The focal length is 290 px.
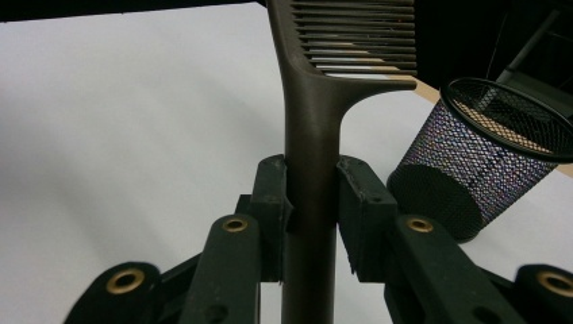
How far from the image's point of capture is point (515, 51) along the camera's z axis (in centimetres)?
142.5

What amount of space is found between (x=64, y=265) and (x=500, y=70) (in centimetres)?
188.6

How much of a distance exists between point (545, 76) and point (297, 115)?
1.974m

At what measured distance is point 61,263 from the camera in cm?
16.5

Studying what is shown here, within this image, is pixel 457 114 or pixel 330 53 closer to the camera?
pixel 330 53

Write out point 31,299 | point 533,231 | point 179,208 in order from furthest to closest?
1. point 533,231
2. point 179,208
3. point 31,299

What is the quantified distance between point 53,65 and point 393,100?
0.383m

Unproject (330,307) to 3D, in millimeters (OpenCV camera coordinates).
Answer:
(13, 42, 85)

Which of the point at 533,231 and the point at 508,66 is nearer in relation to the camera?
the point at 533,231

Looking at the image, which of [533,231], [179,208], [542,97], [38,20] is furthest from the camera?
[542,97]

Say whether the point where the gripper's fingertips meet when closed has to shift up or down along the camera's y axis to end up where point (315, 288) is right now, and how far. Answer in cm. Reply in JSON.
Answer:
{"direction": "down", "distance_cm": 2.9}

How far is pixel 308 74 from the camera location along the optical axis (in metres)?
0.077

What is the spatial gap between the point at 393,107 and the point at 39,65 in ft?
1.269

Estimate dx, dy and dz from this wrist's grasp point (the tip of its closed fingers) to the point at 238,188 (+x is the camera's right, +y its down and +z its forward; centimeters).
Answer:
(-4.6, 1.4, 11.6)

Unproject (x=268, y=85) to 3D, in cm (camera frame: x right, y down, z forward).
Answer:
(-2.1, -8.9, 34.4)

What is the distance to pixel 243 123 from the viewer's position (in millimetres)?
287

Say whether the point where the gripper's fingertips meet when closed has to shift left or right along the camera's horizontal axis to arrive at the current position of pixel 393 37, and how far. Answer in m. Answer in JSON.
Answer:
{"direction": "right", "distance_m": 0.022}

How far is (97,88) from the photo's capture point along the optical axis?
28.1 cm

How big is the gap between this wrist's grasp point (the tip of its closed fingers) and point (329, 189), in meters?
0.032

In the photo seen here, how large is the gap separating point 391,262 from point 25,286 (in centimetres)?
18.9

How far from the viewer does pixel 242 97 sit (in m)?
0.317

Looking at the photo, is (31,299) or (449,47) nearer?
(31,299)

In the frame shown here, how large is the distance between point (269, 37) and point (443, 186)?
34.6 cm

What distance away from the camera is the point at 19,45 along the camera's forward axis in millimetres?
306

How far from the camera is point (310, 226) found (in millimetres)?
81

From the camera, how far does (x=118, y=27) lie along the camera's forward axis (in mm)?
374

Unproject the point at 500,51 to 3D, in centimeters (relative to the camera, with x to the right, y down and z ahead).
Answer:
(108.4, -55.4, 147.0)
